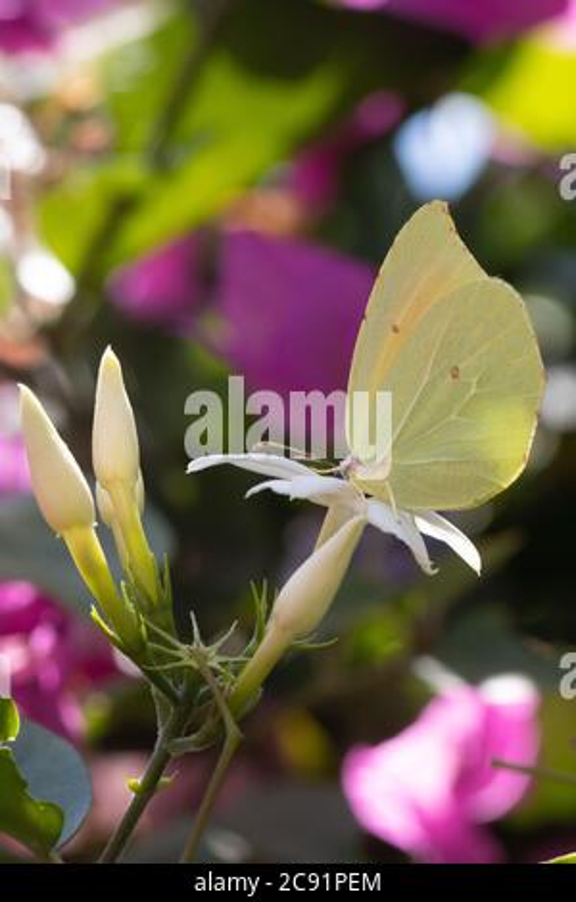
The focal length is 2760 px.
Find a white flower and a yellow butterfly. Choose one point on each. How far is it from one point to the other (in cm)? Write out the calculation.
White flower: pixel (350, 503), depth ~ 28.8 cm
Yellow butterfly: pixel (444, 375), depth ~ 30.0 cm
Offset across the image ~ 1.7 cm
Depth offset = 30.0 - 28.8 = 1.2 cm
Straight-line distance = sqrt(offset across the image**2 + depth offset**2) = sqrt(1.7**2 + 1.2**2) = 2.1 cm
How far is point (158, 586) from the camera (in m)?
0.29
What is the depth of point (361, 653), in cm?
42.4
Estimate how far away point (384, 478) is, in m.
0.29
